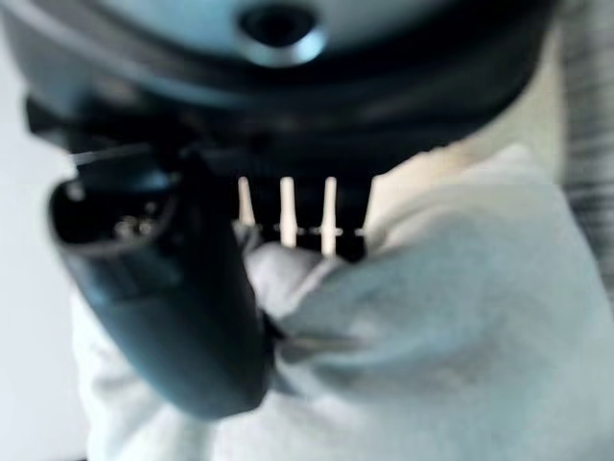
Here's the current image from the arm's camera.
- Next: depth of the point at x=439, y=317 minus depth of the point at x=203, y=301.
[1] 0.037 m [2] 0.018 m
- 1
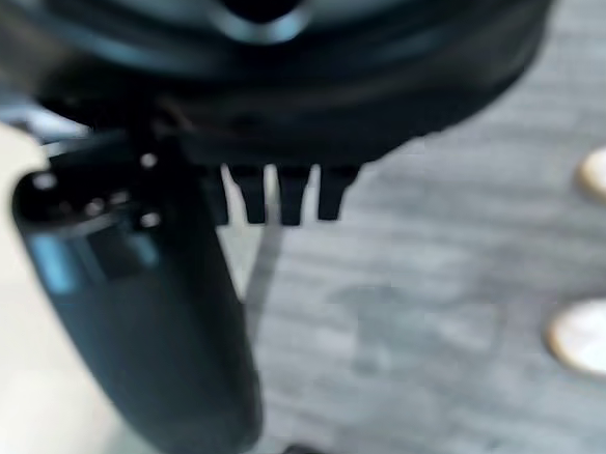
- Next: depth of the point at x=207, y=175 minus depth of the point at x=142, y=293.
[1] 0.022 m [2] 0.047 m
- 2
